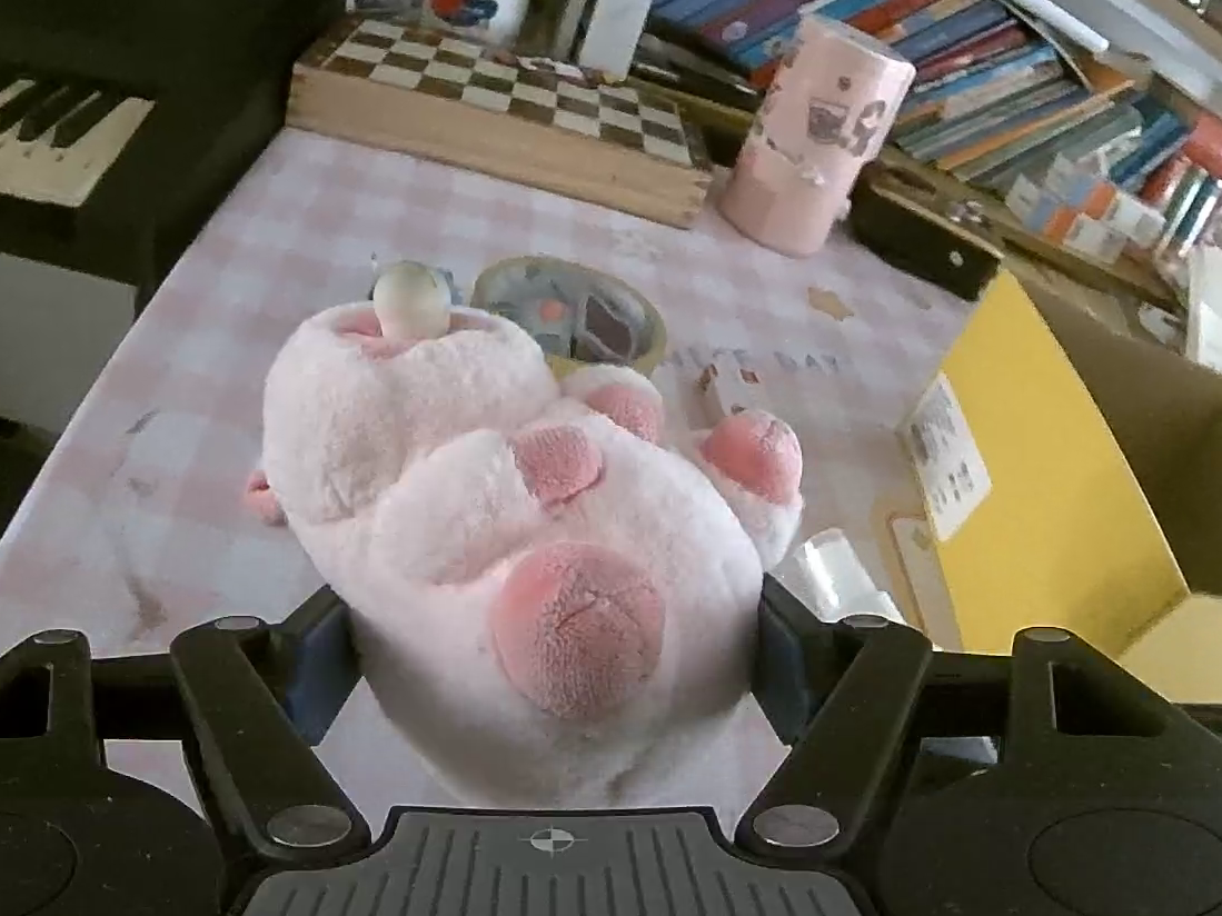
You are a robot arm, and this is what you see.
- How much is the width of the pink plush paw at (574, 616)? Use a full sentence.
- The pink plush paw at (574, 616) has a width of 2 cm.
- Can you tell me which is farther away, the pink plush paw at (574, 616) or the keyboard at (55, 95)? Use a full sentence.
- Of the pink plush paw at (574, 616) and the keyboard at (55, 95), the one sitting further away is the keyboard.
